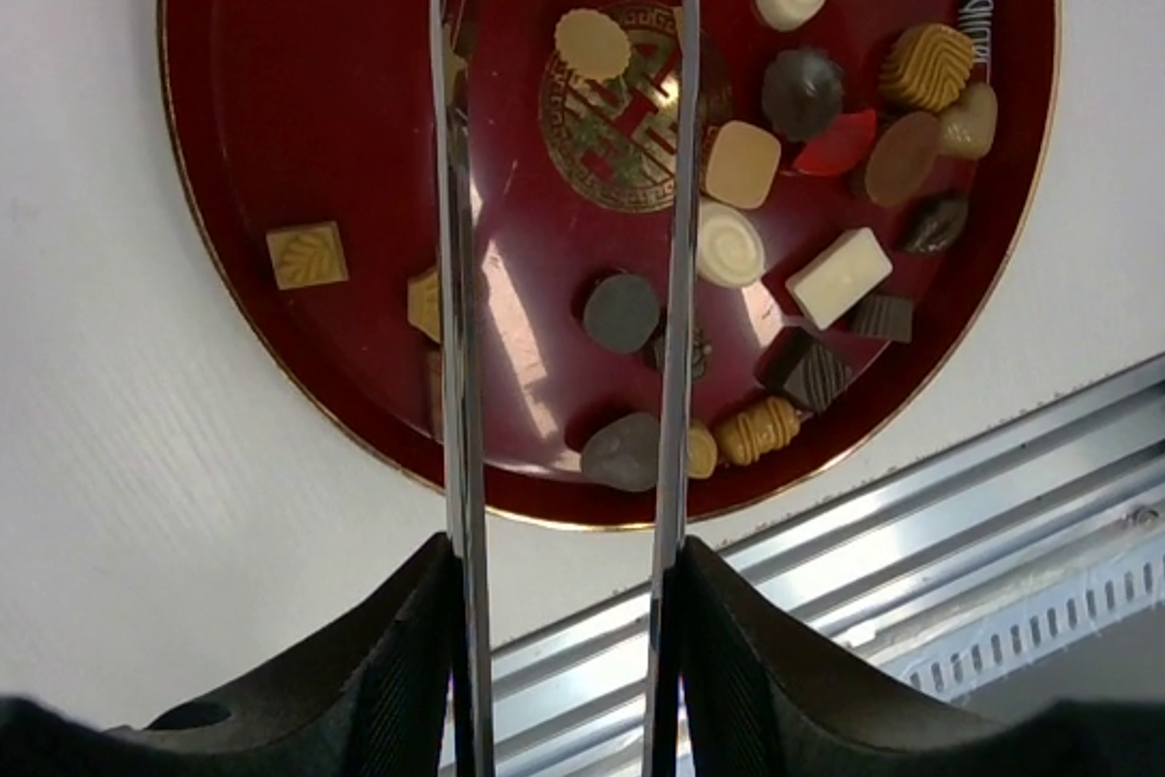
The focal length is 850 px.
The chocolate located at x=803, y=82 — how wide is it in reality, in cm? Return JSON. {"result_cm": 2.8}
Please tell me the depth of the chocolate located at x=803, y=82 as seen from the camera. [cm] Return JSON. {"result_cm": 28.4}
camera to the round dark-red plate distance pls
[cm] Return JSON. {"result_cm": 26.6}
